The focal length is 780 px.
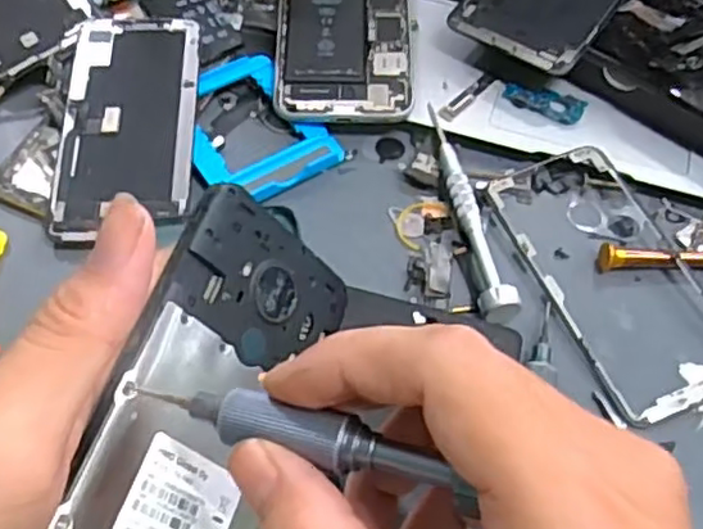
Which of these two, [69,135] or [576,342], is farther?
[69,135]

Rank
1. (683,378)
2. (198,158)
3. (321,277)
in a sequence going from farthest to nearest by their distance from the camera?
(198,158)
(683,378)
(321,277)

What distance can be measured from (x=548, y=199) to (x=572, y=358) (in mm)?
95

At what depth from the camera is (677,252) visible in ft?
1.240

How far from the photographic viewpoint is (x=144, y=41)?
42.3cm

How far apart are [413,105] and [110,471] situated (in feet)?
0.868

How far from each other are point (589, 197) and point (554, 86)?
0.223ft

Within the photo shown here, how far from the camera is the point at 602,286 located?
1.232 ft

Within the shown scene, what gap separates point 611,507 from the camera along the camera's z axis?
0.504 feet

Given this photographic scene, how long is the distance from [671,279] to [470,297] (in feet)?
0.326

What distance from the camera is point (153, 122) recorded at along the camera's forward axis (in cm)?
39.9

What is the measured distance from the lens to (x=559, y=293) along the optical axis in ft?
1.204

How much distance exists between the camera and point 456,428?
162 mm

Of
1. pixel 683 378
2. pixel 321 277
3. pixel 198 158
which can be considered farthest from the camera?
pixel 198 158

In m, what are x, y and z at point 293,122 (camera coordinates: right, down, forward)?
(-0.031, -0.075, 0.414)

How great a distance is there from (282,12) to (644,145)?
21.3cm

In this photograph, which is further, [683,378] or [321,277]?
[683,378]

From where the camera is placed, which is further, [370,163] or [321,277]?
[370,163]

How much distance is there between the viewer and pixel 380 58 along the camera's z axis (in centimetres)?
43.0

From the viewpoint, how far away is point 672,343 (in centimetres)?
36.1

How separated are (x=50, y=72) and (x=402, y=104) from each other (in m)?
0.190

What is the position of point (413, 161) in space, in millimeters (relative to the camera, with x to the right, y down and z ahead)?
(32, -54, 408)

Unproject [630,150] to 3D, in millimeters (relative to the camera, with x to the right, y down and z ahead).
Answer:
(147, -60, 413)
